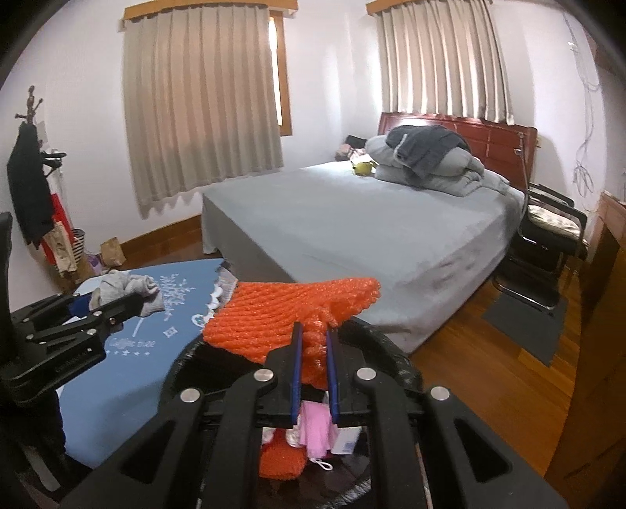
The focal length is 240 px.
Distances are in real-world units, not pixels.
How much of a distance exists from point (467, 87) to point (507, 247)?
59.09 inches

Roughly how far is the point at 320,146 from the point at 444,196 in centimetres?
199.6

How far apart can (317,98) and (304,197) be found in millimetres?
2042

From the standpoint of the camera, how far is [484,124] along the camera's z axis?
1.421 m

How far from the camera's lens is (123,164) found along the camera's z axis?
1526mm

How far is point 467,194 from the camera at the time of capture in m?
1.160

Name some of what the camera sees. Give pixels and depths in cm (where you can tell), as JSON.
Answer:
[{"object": "polished wooden floor", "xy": [469, 352], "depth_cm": 81.8}, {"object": "orange foam net", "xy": [282, 313]}]

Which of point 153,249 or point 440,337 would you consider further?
point 153,249

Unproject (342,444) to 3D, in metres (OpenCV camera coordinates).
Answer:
(0.038, 0.238, 0.257)

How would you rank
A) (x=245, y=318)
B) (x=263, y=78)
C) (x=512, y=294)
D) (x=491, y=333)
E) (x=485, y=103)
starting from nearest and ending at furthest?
(x=245, y=318) < (x=491, y=333) < (x=512, y=294) < (x=485, y=103) < (x=263, y=78)

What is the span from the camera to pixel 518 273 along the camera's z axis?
1.199m

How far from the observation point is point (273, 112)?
82.13 inches

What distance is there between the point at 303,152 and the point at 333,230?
2160 millimetres

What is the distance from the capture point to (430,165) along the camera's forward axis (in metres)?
1.139

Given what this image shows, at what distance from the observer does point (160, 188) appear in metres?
1.800

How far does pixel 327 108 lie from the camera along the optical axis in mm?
2503

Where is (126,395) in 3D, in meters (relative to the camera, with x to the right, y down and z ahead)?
(-0.298, 0.203, 0.253)

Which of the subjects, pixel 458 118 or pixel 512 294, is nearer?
pixel 512 294
